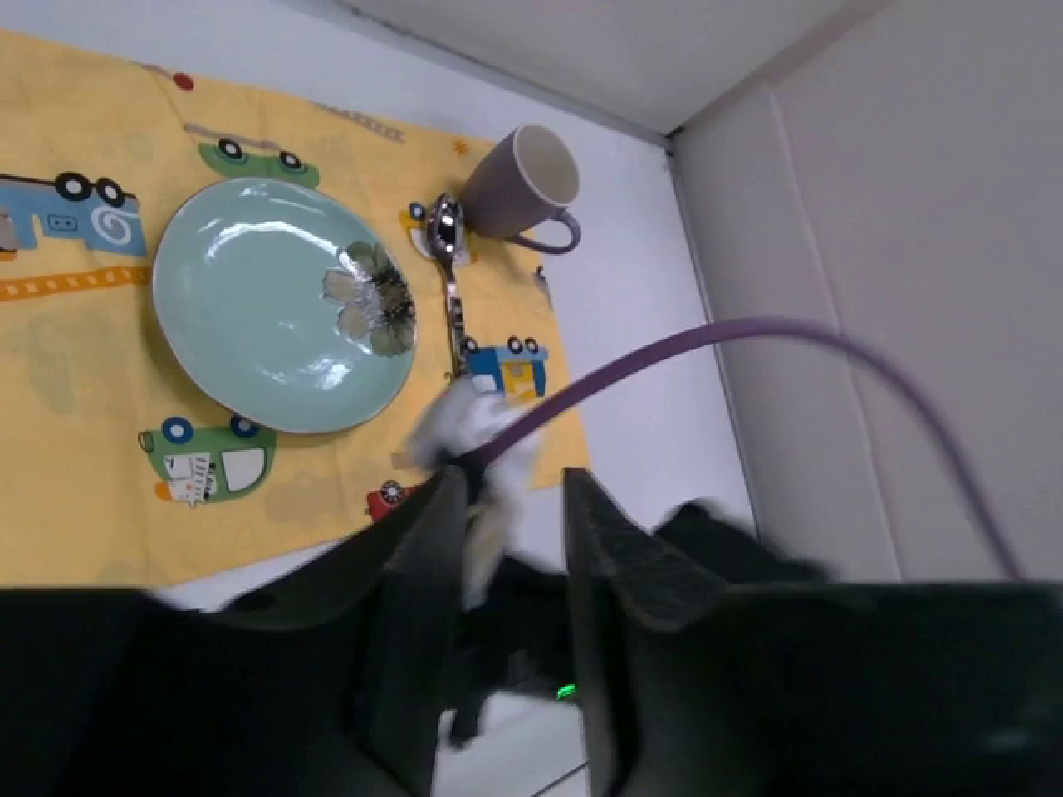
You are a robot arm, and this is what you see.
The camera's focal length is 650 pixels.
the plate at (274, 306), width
19.2 centimetres
